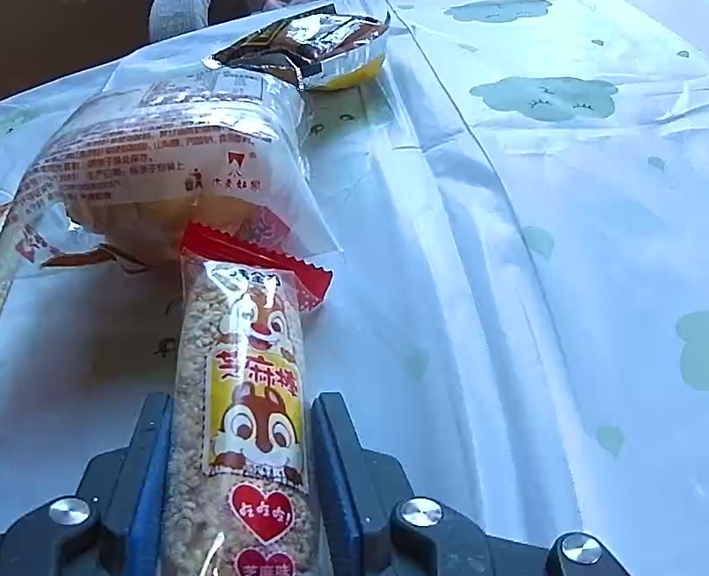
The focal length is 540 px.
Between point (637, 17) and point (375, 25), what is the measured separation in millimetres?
180

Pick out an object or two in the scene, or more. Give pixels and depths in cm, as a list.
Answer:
- sesame bar (237,444): 9.7 cm

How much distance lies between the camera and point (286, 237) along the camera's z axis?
16.2 cm

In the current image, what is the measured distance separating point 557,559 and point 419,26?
0.298m

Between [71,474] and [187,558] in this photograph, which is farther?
[71,474]

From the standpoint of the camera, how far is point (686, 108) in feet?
0.658

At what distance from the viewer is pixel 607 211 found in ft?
0.546

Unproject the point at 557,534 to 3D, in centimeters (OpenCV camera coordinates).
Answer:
(4.5, 5.1, 10.1)

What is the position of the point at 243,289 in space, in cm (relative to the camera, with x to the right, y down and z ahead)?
(-2.7, 0.0, 13.1)

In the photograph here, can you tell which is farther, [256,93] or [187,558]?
[256,93]

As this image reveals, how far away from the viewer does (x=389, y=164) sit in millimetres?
201

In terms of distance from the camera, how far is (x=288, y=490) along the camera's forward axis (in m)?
0.096

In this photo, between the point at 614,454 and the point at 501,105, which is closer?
the point at 614,454

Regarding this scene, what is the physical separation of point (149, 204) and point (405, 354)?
0.086 m

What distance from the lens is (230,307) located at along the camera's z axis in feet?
0.408

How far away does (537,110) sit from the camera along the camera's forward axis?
21.4cm

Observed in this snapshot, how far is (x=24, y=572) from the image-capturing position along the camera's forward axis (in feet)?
0.181

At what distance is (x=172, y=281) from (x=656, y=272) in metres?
0.158
